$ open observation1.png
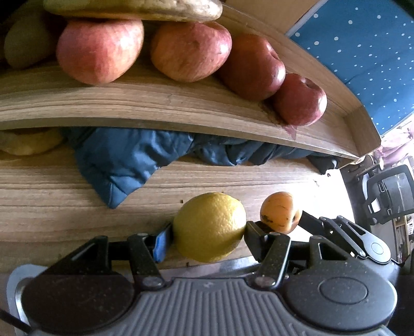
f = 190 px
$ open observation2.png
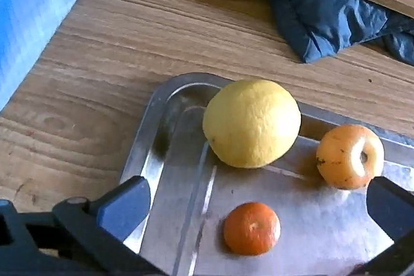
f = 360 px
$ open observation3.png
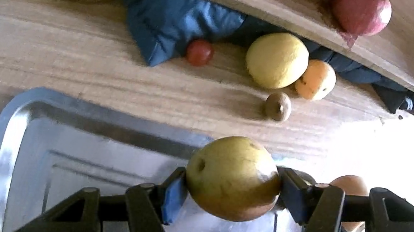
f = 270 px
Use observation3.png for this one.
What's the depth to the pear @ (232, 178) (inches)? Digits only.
4.7

